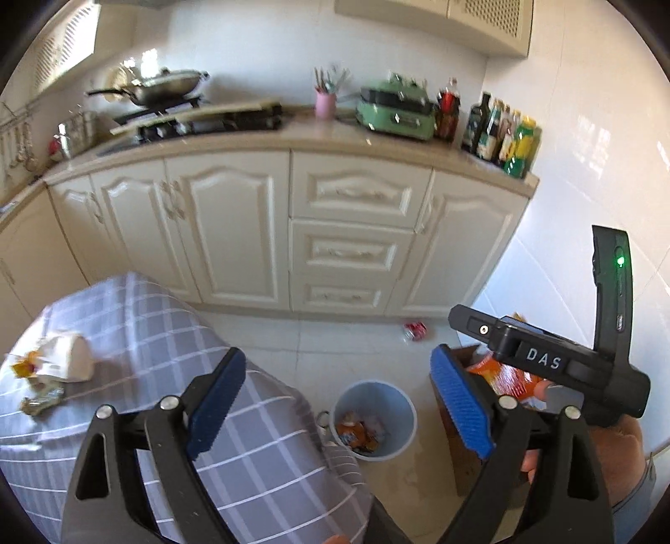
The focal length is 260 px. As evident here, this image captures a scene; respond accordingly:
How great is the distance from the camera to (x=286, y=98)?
3.122ft

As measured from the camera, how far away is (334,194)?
2.377 ft

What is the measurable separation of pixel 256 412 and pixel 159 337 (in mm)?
144

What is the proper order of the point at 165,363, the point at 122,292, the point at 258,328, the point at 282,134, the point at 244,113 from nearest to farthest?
1. the point at 165,363
2. the point at 122,292
3. the point at 282,134
4. the point at 244,113
5. the point at 258,328

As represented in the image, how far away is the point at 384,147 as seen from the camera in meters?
0.623

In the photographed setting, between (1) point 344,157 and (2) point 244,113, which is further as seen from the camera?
(2) point 244,113

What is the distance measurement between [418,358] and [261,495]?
3.421 ft

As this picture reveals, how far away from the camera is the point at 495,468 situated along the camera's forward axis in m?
0.042

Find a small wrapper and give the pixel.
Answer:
(40, 404)

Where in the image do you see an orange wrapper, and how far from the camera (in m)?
(352, 433), 0.761 m

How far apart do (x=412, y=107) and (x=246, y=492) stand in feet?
2.933

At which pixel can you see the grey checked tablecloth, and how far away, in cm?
(138, 335), 23.2 cm

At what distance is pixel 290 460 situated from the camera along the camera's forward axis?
0.172m

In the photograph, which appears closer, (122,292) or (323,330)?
(122,292)

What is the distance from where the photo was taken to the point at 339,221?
2.594ft

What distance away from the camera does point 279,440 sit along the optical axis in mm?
184

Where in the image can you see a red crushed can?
(415,331)

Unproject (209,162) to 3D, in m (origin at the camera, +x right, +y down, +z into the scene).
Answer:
(-0.370, -0.340, 0.627)

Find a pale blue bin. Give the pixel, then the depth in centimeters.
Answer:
[375,419], 81.0 centimeters

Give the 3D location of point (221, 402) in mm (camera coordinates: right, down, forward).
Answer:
(-43, 46, 82)

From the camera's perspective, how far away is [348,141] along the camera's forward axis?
616 mm

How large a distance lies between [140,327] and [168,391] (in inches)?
3.88

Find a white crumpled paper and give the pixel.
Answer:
[69,364]
